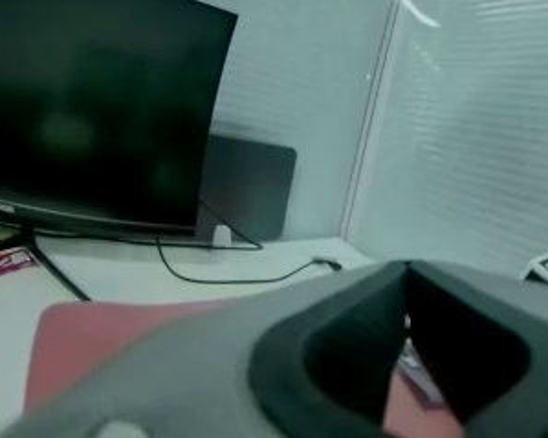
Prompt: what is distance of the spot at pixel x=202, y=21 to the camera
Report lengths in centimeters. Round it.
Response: 40 cm

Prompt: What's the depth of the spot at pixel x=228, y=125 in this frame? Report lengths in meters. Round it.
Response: 0.67 m

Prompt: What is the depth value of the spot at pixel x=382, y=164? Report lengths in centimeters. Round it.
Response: 75 cm

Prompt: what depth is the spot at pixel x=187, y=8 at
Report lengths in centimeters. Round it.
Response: 38 cm

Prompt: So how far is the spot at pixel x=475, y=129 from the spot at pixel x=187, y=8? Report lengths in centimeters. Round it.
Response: 62 cm

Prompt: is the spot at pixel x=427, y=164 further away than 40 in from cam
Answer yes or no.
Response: no

